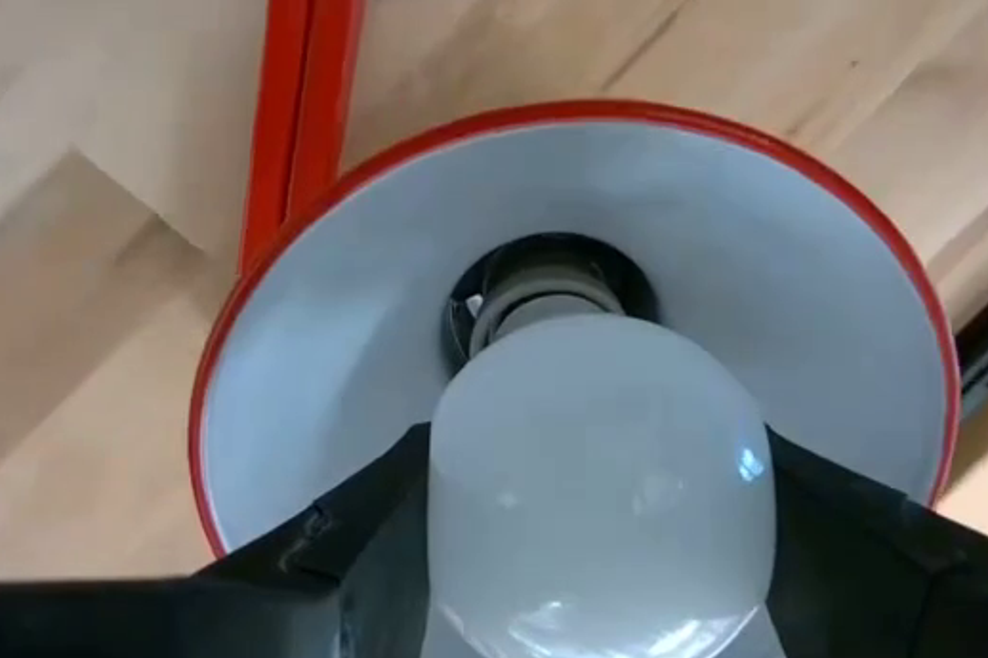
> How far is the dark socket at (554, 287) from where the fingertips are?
3.2 cm.
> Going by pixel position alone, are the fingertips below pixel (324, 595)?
No.
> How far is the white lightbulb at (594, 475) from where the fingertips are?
2.5 cm.
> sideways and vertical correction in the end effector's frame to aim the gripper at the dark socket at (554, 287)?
0.7 cm to the left, 2.4 cm up.
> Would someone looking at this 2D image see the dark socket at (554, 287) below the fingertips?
No.
